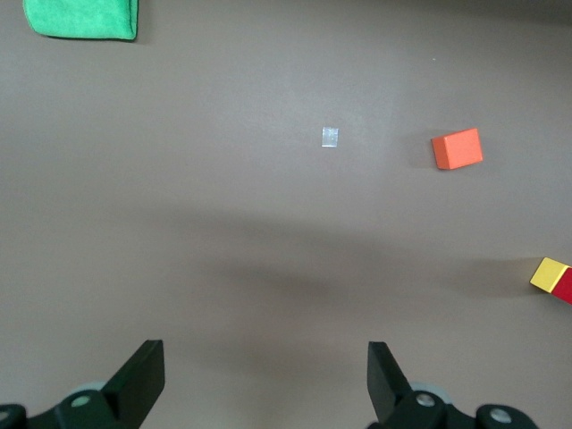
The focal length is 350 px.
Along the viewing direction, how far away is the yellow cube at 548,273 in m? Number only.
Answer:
0.547
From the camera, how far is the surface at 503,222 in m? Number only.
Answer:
0.560
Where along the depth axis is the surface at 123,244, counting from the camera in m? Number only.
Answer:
0.584
